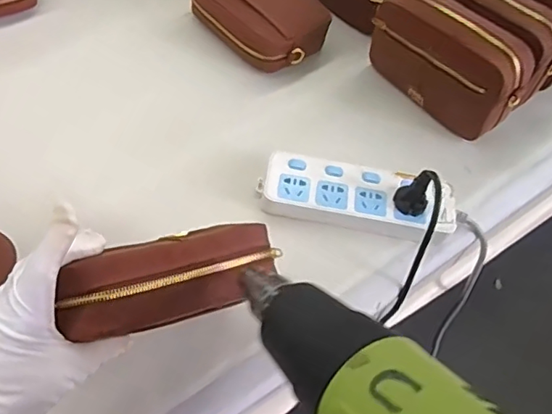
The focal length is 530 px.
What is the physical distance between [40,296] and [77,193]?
0.936ft

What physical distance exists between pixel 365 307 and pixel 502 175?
0.245 metres

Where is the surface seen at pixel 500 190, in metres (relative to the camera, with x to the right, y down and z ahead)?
(0.255, -0.019, 0.651)

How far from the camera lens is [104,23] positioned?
740mm

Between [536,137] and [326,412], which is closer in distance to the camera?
[326,412]

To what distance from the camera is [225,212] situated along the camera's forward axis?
58.9 centimetres

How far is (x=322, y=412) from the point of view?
0.274 meters

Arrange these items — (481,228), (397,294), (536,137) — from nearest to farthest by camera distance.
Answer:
(397,294), (481,228), (536,137)

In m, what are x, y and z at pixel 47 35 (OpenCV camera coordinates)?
(-0.324, -0.243, 0.720)

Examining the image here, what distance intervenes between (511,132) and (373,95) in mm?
170

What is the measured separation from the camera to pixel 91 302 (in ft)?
1.154

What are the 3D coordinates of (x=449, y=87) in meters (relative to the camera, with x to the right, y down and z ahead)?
(0.196, -0.137, 0.641)

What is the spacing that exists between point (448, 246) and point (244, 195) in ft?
0.740

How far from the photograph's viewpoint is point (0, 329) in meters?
0.321

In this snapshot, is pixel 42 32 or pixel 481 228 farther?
pixel 42 32

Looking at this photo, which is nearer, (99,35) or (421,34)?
(421,34)

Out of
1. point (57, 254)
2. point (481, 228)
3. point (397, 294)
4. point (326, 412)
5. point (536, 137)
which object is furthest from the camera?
point (536, 137)

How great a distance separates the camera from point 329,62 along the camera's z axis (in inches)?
29.37

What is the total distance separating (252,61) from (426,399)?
572 millimetres

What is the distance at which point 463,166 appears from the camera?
669 mm

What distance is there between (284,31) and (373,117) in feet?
0.515

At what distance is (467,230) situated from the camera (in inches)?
24.01

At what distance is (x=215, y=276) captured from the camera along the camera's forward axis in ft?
1.341
